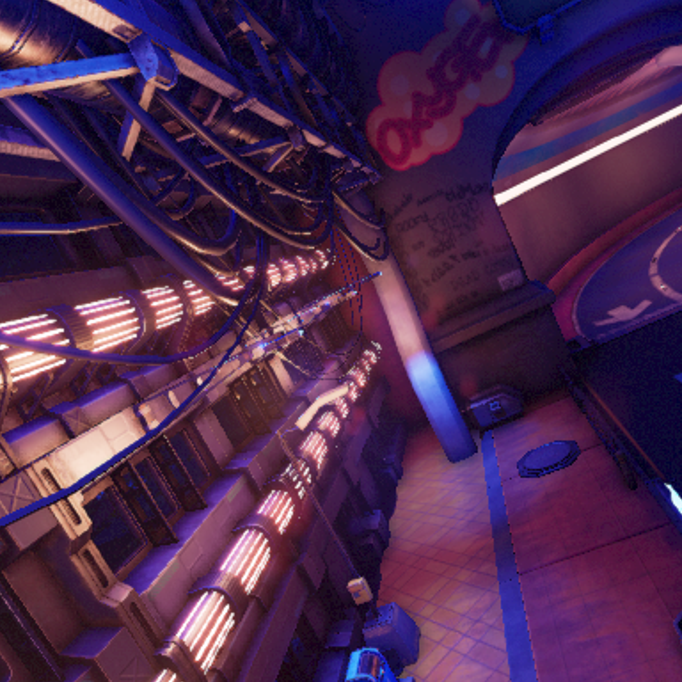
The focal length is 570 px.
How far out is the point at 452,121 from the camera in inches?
877

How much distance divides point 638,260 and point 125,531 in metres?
40.1

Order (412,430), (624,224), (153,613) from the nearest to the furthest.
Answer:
1. (153,613)
2. (412,430)
3. (624,224)

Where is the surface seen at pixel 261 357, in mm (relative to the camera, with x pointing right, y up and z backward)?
(-2030, -498, -15290)

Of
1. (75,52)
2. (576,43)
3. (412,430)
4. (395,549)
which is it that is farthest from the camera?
(412,430)

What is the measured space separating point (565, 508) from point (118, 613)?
11523mm

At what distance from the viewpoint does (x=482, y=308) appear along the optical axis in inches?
918

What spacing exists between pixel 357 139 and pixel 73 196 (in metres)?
10.9

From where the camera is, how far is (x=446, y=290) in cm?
2357

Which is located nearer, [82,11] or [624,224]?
[82,11]

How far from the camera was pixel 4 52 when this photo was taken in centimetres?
501

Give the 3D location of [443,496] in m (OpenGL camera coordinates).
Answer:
(3.50, -5.30, -18.72)

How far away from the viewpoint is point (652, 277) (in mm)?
33052

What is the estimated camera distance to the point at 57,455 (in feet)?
25.8

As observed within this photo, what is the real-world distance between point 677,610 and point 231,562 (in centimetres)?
808

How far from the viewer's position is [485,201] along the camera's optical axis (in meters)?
22.6

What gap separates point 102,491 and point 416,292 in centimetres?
1692

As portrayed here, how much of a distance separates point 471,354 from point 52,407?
17.7 m

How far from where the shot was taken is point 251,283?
25.1ft

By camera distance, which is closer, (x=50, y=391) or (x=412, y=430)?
(x=50, y=391)

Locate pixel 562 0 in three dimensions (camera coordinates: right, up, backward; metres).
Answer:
(7.86, 11.90, -20.17)

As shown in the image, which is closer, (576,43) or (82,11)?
(82,11)

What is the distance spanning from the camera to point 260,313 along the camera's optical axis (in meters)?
16.7
